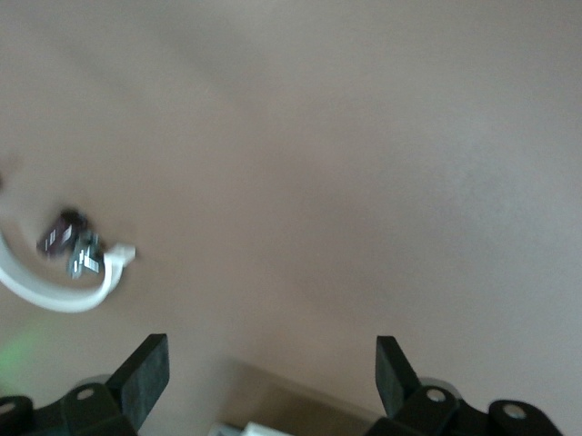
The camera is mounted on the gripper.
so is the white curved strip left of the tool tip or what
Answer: yes
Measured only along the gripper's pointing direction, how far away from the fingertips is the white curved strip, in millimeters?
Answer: about 275 mm
